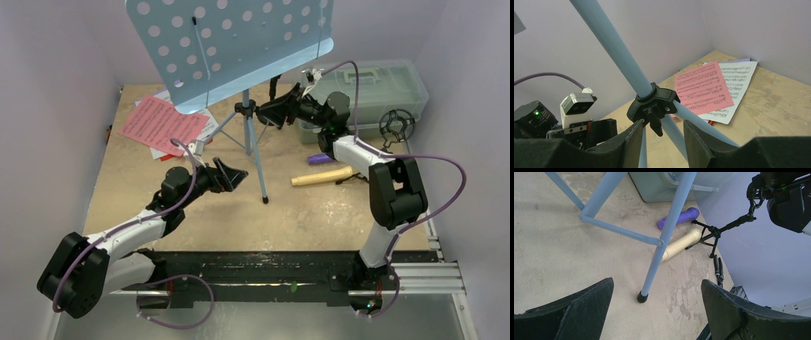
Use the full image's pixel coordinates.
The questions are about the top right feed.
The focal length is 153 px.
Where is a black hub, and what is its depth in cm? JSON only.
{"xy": [654, 103], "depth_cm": 16.6}
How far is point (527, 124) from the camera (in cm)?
28.3
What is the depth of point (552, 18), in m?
0.557
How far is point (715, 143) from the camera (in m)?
0.080
